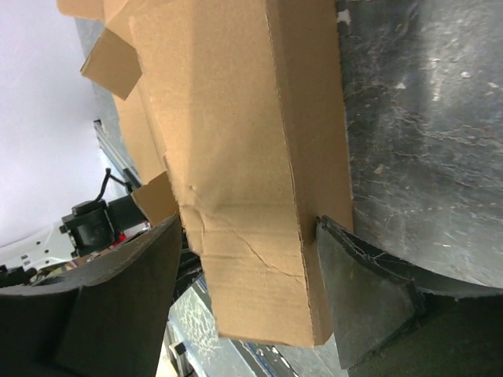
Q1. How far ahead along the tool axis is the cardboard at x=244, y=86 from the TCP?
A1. 2.4 cm.

